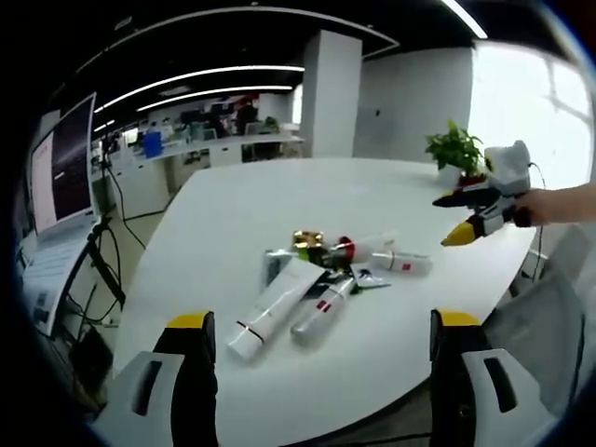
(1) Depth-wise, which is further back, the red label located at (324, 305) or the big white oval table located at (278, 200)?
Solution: Farther: the big white oval table
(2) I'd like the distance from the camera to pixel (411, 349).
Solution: 20.4 cm or so.
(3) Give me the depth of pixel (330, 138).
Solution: Roughly 270.4 cm.
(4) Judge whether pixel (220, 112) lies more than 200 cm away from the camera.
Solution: Yes
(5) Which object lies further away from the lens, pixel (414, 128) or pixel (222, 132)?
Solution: Pixel (222, 132) is the farther one.
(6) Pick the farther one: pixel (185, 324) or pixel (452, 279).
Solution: Pixel (452, 279) is further away.
